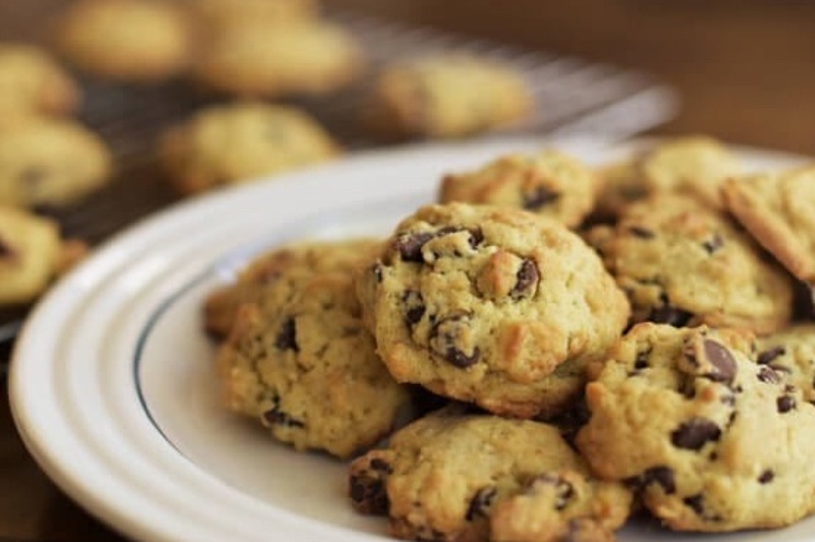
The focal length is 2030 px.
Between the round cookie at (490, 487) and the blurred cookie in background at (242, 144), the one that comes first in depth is the round cookie.
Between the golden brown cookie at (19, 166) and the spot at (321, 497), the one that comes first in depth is the spot at (321, 497).
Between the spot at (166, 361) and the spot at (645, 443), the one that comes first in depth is the spot at (645, 443).
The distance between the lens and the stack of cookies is 0.45 meters.
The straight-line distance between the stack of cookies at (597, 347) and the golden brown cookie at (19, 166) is 0.25 meters.
